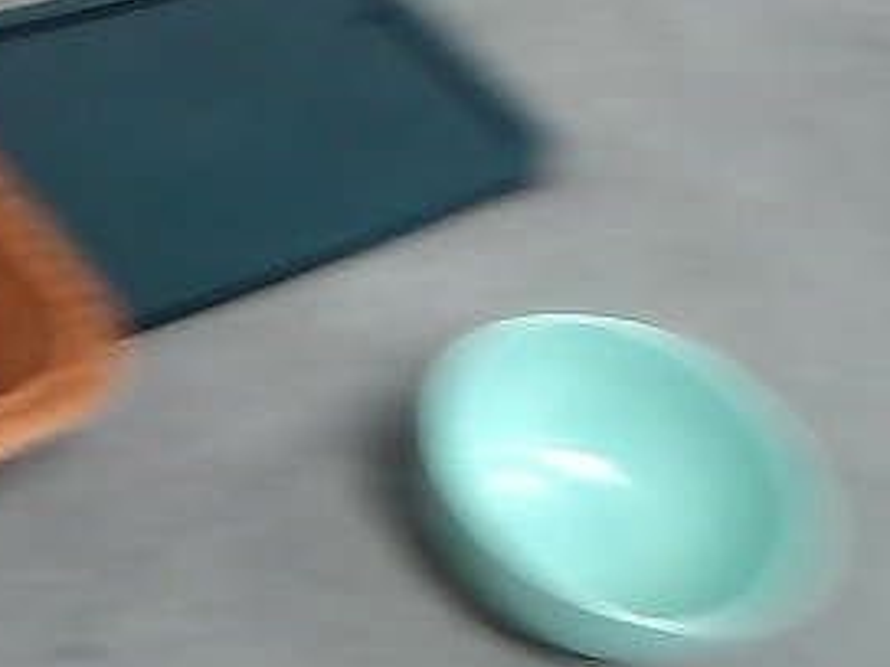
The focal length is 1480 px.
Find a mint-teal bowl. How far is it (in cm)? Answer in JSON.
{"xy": [626, 498], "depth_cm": 49.8}
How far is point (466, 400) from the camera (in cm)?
46.7
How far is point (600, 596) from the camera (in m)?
0.482
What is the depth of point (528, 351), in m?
0.476
